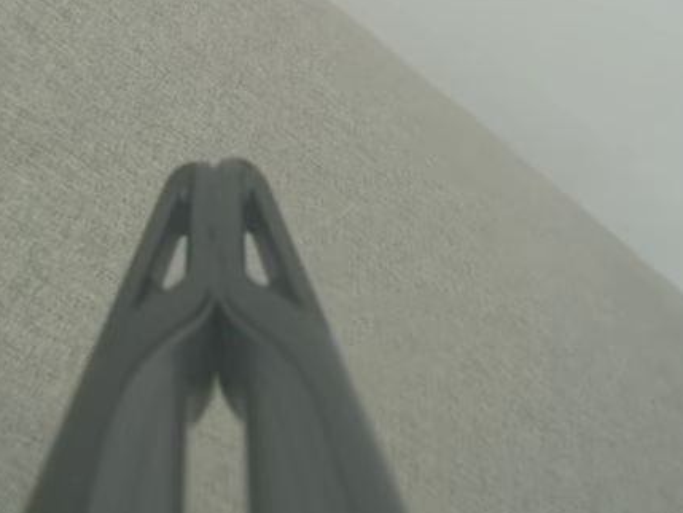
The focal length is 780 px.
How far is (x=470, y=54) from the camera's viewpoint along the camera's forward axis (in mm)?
712

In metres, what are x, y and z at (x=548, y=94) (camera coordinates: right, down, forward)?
(0.194, -0.152, 0.741)

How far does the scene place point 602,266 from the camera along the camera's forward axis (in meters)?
0.496

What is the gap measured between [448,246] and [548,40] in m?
0.409

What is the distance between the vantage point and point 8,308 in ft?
0.634

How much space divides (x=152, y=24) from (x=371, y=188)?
4.69 inches

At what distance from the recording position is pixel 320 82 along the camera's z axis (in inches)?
14.48

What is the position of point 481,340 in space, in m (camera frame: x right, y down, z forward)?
(0.058, 0.033, 0.342)

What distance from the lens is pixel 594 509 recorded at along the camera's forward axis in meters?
0.336

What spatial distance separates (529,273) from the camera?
1.348 ft

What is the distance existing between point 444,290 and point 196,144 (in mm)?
128

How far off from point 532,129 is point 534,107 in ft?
0.087

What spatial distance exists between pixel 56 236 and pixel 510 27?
568 mm

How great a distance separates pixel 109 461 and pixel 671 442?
40.6cm

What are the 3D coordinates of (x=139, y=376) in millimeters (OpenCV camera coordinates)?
(-19, 11, 73)

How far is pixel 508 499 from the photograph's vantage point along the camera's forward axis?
0.301 meters

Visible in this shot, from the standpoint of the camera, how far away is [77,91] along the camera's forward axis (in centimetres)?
24.5

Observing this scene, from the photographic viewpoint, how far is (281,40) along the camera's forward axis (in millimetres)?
362
